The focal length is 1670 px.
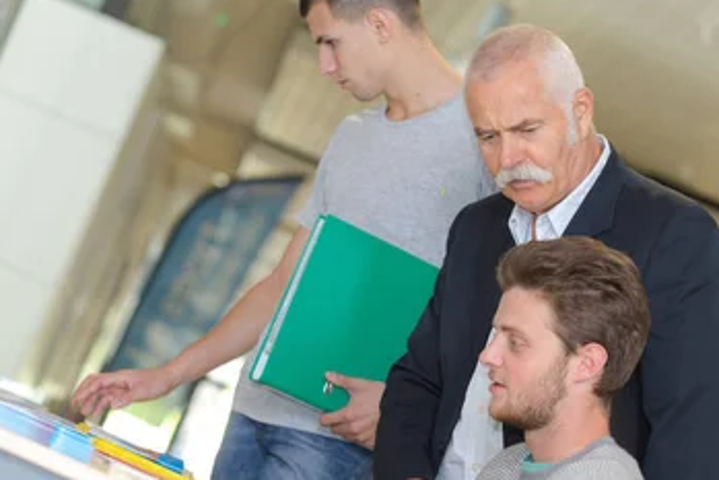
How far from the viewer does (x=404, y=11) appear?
10.2 ft

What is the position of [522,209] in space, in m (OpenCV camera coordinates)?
(0.27, -0.05, 2.75)

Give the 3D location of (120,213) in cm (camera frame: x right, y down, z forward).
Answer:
(-146, -16, 1031)

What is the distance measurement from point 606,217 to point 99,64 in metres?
5.34

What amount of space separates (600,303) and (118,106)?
5829mm

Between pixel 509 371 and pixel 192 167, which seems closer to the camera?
pixel 509 371

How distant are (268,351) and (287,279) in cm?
38

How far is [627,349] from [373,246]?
0.90m

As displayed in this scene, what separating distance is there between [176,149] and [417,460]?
9.92m

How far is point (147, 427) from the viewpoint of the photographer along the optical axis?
1003cm

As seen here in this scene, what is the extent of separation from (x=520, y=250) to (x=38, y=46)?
5506mm

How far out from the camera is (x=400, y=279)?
312 centimetres

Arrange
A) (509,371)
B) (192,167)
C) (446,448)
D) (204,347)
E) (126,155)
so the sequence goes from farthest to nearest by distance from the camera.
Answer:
(192,167) → (126,155) → (204,347) → (446,448) → (509,371)

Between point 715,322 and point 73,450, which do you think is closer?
point 73,450

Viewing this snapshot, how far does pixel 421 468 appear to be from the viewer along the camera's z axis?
2659 millimetres

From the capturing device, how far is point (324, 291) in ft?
10.1

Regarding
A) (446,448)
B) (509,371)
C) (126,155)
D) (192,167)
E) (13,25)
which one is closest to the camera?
(509,371)

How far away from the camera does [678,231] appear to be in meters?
2.62

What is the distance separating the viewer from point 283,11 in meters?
9.56

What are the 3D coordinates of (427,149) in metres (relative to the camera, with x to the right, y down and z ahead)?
(0.13, -0.17, 3.09)

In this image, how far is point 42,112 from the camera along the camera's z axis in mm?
7608

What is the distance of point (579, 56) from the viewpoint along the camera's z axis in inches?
352

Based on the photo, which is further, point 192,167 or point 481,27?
point 192,167
